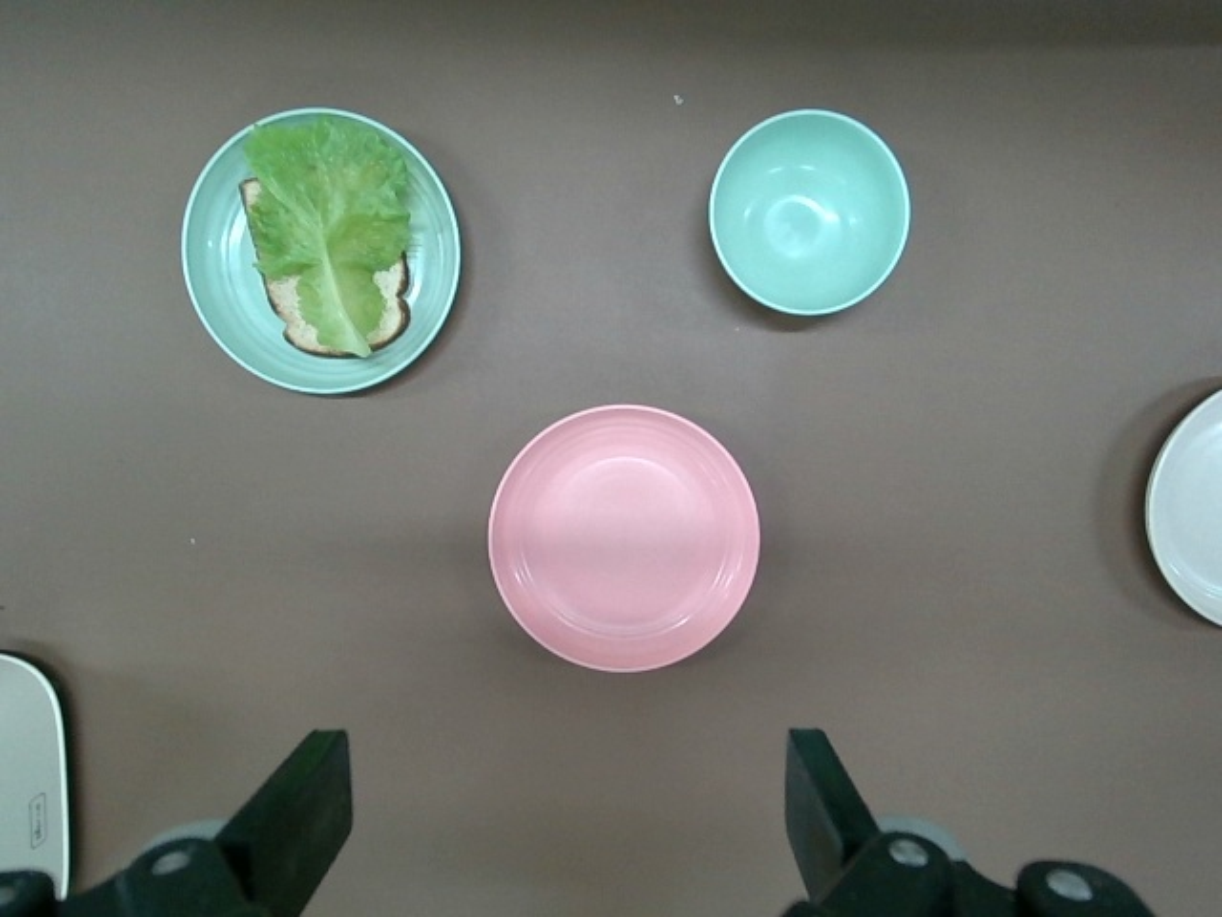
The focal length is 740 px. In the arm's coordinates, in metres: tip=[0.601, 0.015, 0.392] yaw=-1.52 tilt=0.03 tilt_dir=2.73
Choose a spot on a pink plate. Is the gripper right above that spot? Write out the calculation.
Pink plate: at (625, 520)
Going straight down, the gripper lands at: (611, 488)
Gap right in the picture ≈ 0.011 m
Gap up in the picture ≈ -0.026 m
Picture right, in the arm's axes = (cos(yaw), sin(yaw)) = (cos(-1.52), sin(-1.52)) = (0.051, -0.999)
Picture up, in the arm's axes = (-sin(yaw), cos(yaw)) = (0.999, 0.051)
Move = gap right × picture right + gap up × picture up = 0.011 × (0.051, -0.999) + (-0.026) × (0.999, 0.051) = (-0.025, -0.012) m
Target = tip + move = (0.601, 0.015) + (-0.025, -0.012) = (0.576, 0.003) m
Length of the move = √((-0.025)² + (-0.012)²) = 0.028 m
Lined up (within 0.02 m)? 0.028 ≥ 0.02, so no
